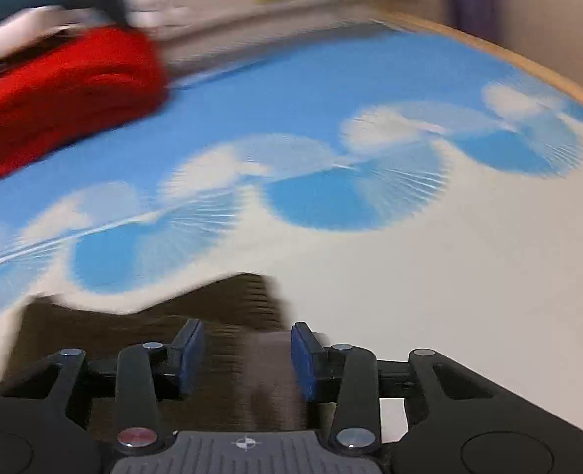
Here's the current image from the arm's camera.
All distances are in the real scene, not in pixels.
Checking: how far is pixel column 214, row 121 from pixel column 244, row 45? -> It's about 0.664 m.
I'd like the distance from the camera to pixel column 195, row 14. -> It's roughly 1.239 m from the lens.
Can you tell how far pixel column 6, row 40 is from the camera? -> Estimated at 0.682 m.
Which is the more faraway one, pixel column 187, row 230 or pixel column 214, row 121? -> pixel column 214, row 121
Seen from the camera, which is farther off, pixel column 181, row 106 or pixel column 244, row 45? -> Pixel column 244, row 45 is further.
